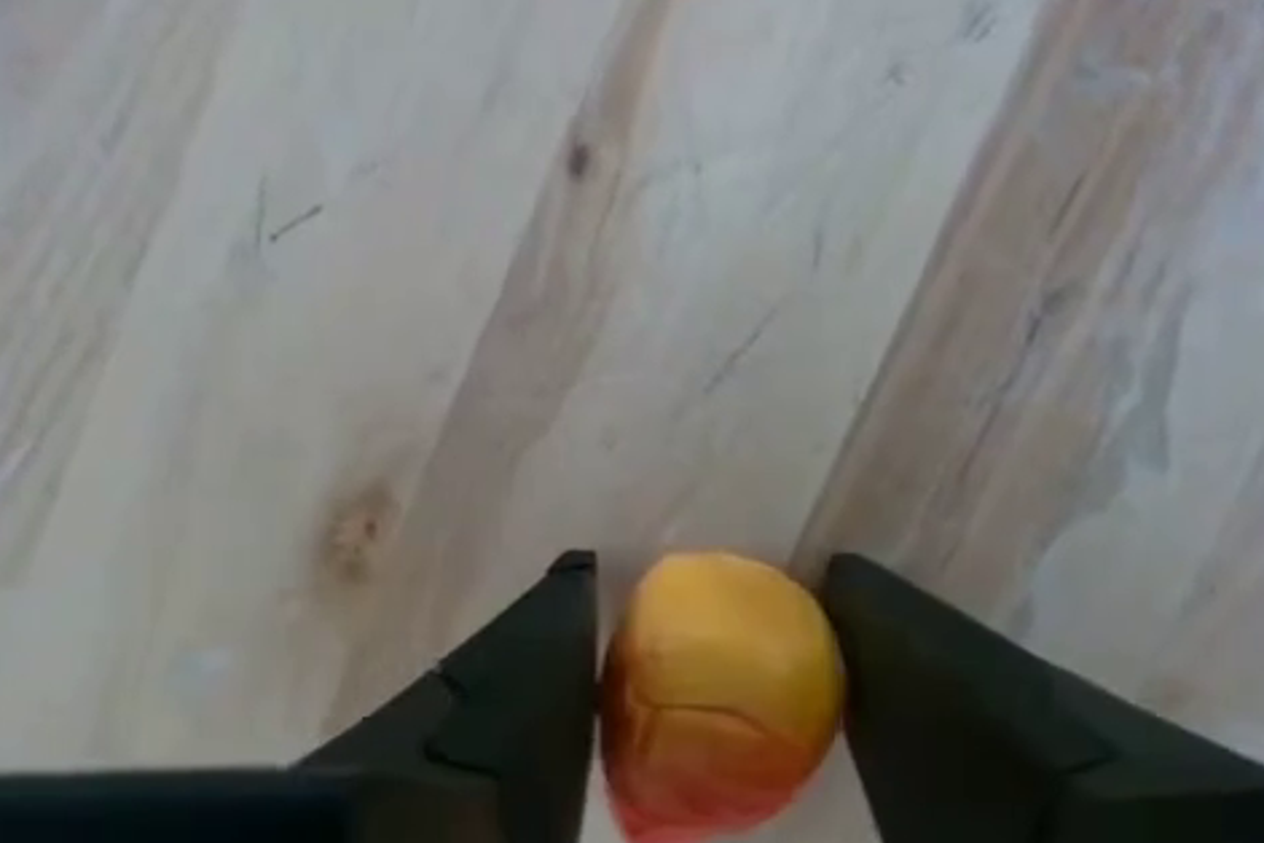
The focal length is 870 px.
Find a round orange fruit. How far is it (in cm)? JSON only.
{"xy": [723, 680], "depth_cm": 8.9}
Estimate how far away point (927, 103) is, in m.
0.103
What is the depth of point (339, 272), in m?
0.114
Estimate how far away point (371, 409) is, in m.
0.116
